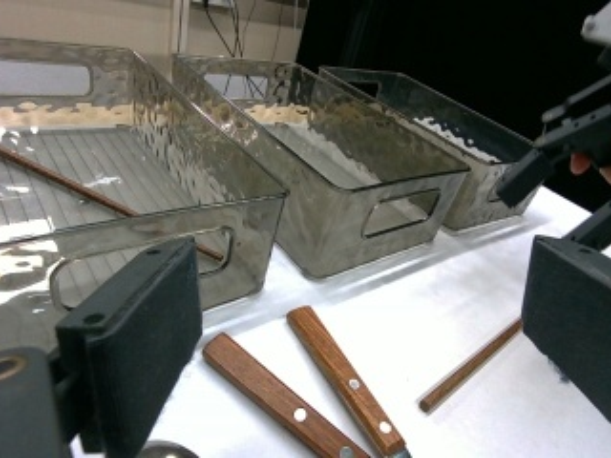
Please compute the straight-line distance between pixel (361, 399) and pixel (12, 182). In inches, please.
11.2 inches

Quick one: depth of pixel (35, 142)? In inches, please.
14.2 inches

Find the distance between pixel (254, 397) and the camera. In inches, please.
8.0 inches

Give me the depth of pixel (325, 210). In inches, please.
10.4 inches

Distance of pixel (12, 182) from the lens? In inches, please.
12.1 inches

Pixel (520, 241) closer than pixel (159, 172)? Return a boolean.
false

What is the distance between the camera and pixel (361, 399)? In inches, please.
8.2 inches

